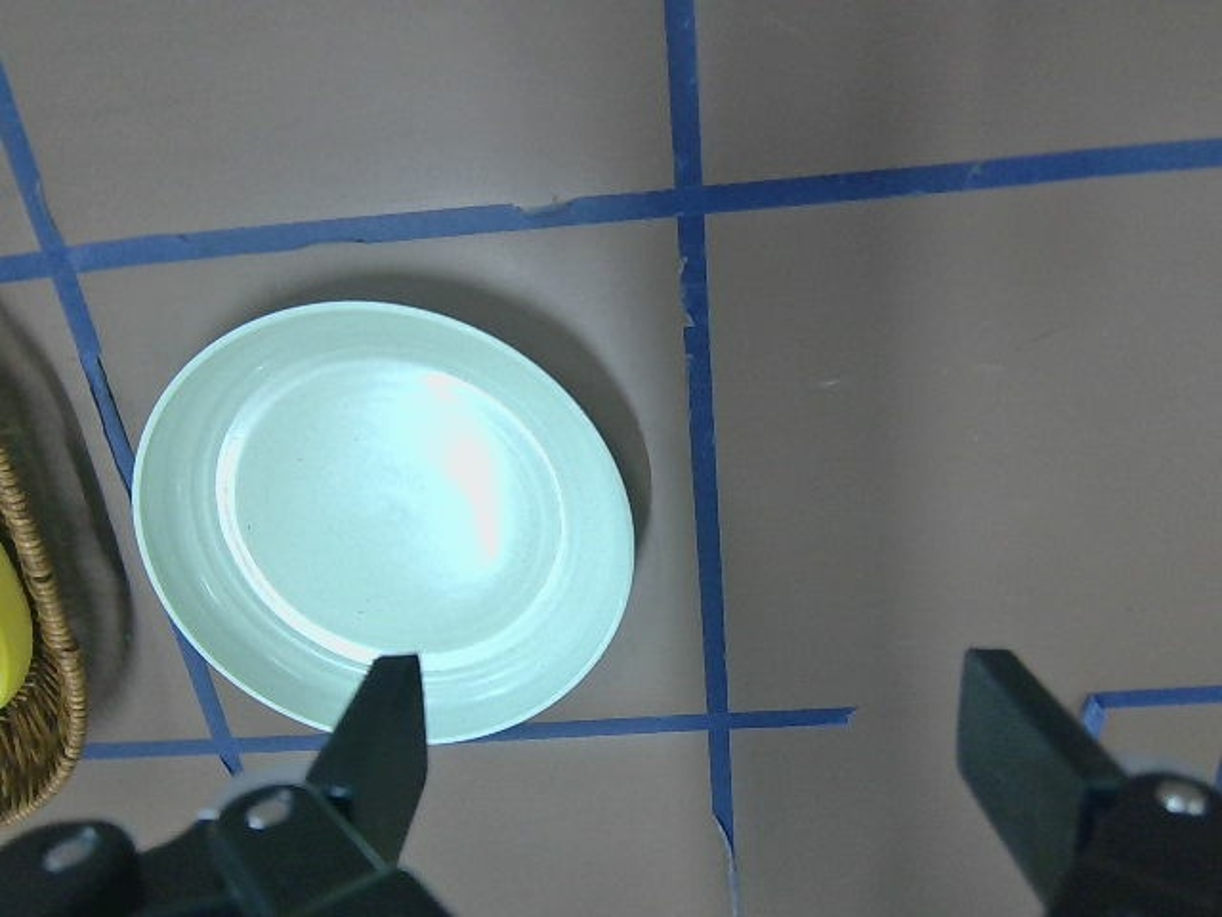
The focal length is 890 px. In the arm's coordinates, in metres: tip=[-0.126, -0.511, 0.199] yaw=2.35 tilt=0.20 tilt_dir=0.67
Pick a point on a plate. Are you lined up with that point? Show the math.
Plate: pixel (367, 482)
Going straight down, the gripper lands at: (676, 356)
Error right in the picture ≈ -0.124 m
Error up in the picture ≈ -0.050 m
Picture right, in the arm's axes = (cos(yaw), sin(yaw)) = (cos(2.35), sin(2.35)) = (-0.703, 0.711)
Picture up, in the arm's axes = (-sin(yaw), cos(yaw)) = (-0.711, -0.703)
Move = error right × picture right + error up × picture up = -0.124 × (-0.703, 0.711) + (-0.050) × (-0.711, -0.703) = (0.123, -0.053) m
Target = tip + move = (-0.126, -0.511) + (0.123, -0.053) = (-0.003, -0.564) m
Length of the move = √(0.123² + (-0.053)²) = 0.134 m
Lined up (within 0.02 m)? 0.134 ≥ 0.02, so no
